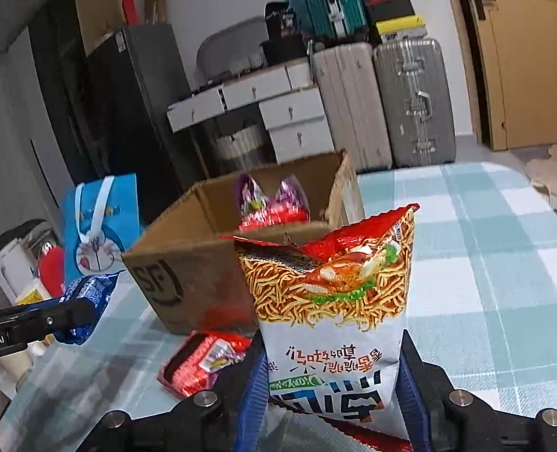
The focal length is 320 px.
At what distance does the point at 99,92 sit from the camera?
1.883 m

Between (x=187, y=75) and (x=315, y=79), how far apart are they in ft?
3.622

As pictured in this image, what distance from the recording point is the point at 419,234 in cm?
31.5

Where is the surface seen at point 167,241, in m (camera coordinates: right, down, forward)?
(-0.116, 0.014, 0.317)

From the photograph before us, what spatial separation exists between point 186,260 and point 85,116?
253.7 centimetres

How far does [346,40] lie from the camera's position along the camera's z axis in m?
1.463

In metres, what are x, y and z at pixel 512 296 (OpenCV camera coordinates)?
(0.181, 0.052, 0.194)

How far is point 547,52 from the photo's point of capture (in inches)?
50.13

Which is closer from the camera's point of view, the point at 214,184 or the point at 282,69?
the point at 214,184

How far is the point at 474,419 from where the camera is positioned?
0.178ft

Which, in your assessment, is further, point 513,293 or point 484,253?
point 484,253

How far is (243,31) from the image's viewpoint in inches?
73.48

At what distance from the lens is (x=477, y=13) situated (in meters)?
1.302

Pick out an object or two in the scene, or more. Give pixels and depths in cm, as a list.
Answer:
- box (198, 269): 23.3 cm
- blue packet (88, 293): 21.2 cm
- red packet (200, 360): 22.1 cm
- noodle snack bag (332, 294): 9.0 cm

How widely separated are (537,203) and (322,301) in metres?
0.357

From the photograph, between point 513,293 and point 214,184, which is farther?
point 214,184

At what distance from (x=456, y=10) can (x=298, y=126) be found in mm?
1313

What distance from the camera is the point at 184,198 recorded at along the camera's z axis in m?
0.357
